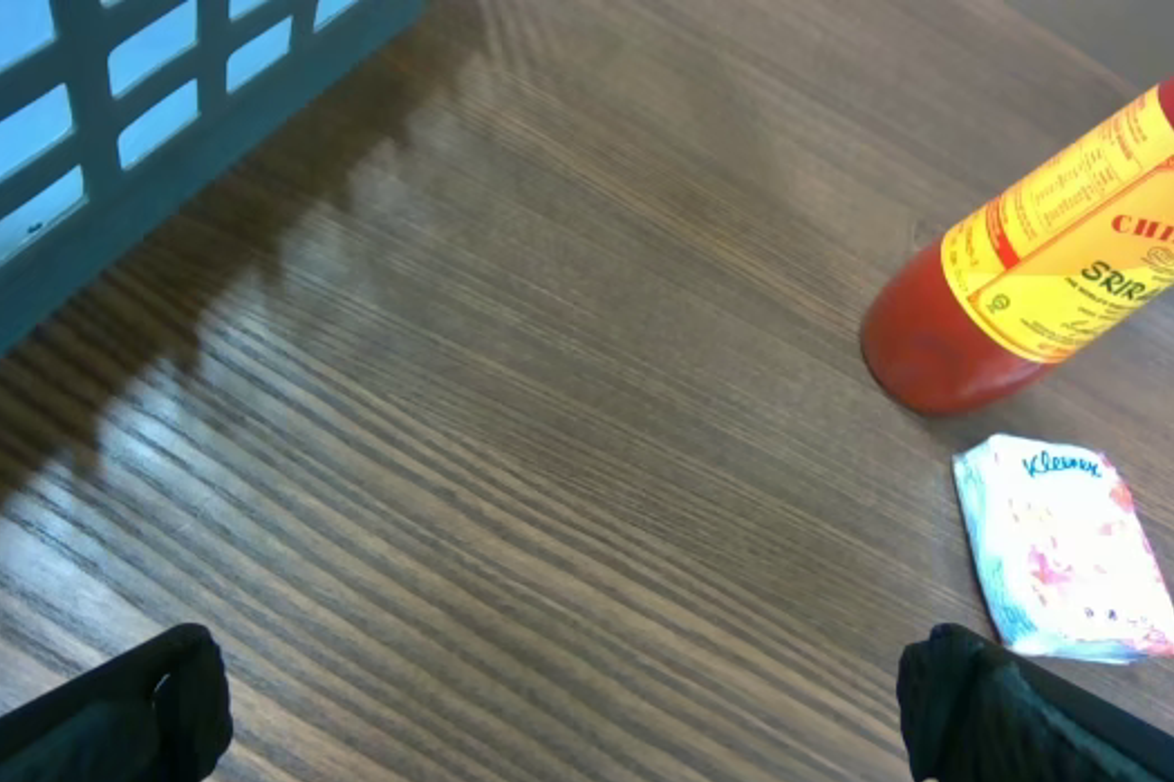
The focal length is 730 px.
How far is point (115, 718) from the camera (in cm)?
7.4
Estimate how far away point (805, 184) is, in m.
0.330
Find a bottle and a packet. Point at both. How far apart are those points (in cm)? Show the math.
Bottle: pixel (1143, 200), depth: about 19.7 cm
Packet: pixel (1074, 585), depth: about 23.4 cm
Gap in the image plane: about 11.5 cm
Depth gap = 23.4 - 19.7 = 3.7 cm
Straight-line distance = sqrt(gap in the image plane^2 + depth gap^2) = sqrt(11.5^2 + 3.7^2) = 12.1 cm
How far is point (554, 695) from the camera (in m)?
0.191
